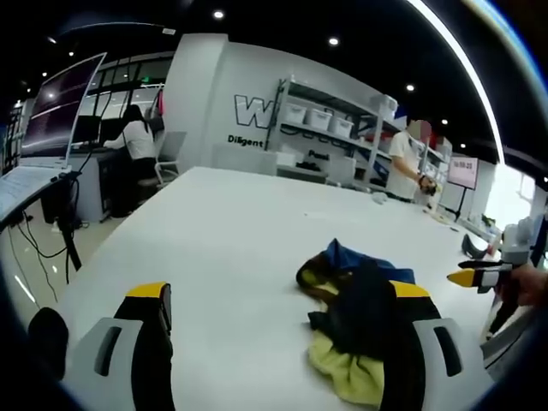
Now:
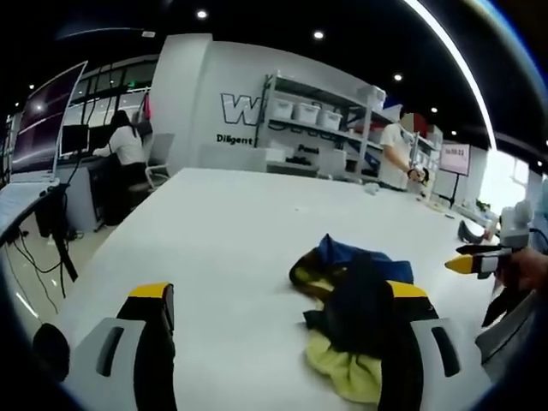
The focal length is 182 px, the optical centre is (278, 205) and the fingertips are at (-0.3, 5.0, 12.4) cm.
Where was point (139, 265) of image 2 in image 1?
[144, 260]
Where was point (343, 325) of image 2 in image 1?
[347, 327]
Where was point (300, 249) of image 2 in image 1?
[307, 253]
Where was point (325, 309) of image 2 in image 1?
[329, 311]
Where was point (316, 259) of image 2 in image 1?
[323, 262]
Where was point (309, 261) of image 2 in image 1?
[316, 264]
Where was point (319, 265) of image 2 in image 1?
[327, 268]
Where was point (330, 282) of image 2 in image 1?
[336, 286]
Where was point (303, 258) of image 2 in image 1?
[310, 261]
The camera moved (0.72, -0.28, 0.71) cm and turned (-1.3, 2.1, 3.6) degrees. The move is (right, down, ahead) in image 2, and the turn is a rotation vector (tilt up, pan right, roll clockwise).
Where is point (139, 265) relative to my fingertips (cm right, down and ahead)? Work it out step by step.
Same point in image 1: (144, 260)
Lens distortion: too large to triangulate
Depth ≈ 21.6 cm
Right of the camera ≈ -22.0 cm
Down from the camera ≈ 9.6 cm
From the fingertips = (right, down, depth) - fingertips = (-22.0, 9.6, 21.6) - (-0.3, 5.0, 12.4) = (-21.7, 4.6, 9.2) cm
Would closing now pinch that exact spot? no
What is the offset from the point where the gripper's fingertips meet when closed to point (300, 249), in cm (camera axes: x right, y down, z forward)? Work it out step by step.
Same point in image 1: (307, 253)
Lens distortion: small
Without the rotation = (307, 253) rotated by (1.3, -2.1, -3.6) degrees = (303, 247)
Parallax in x = 303 - 300 = 3 px, too small to triangulate
Depth ≈ 35.3 cm
Right of the camera ≈ 4.4 cm
Down from the camera ≈ 8.8 cm
From the fingertips = (right, down, depth) - fingertips = (4.4, 8.8, 35.3) - (-0.3, 5.0, 12.4) = (4.7, 3.8, 22.9) cm
Would closing now pinch that exact spot? no
